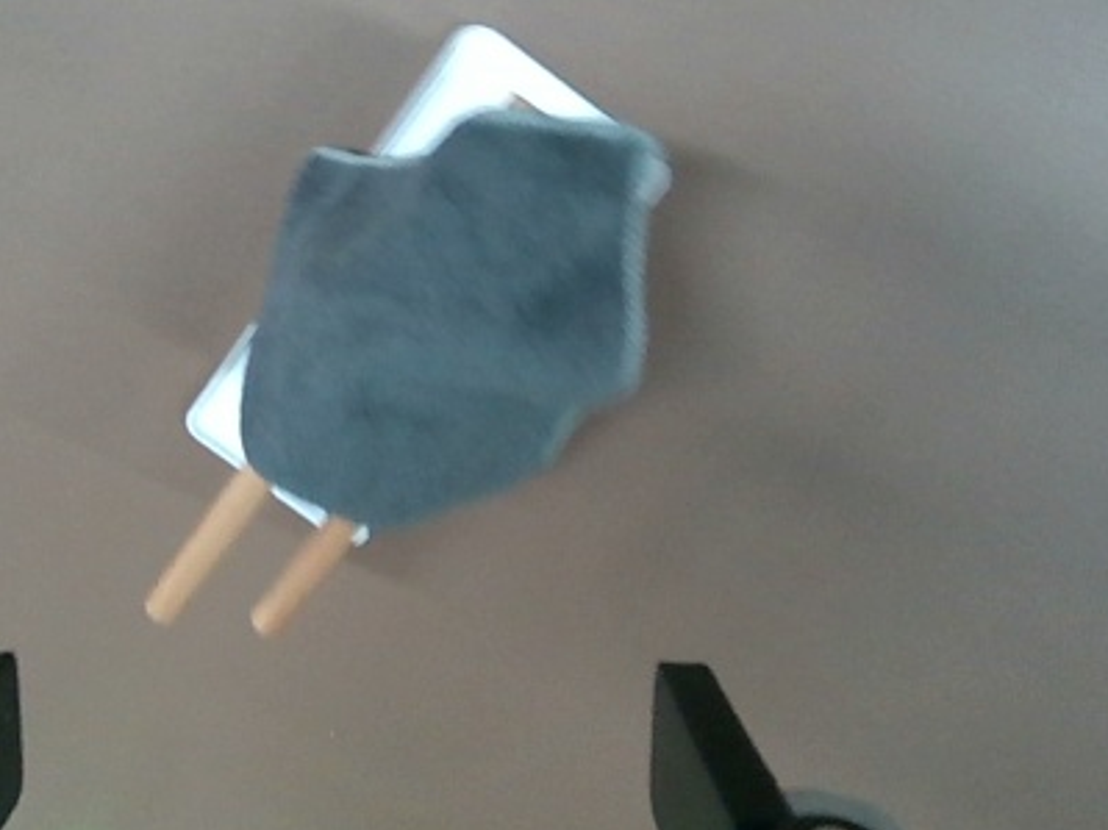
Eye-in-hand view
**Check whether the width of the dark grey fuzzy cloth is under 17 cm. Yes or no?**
yes

